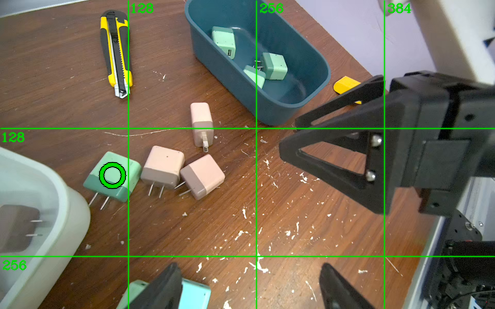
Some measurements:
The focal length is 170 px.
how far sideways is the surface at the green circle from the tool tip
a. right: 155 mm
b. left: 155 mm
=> b
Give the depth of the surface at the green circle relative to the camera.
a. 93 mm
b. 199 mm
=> b
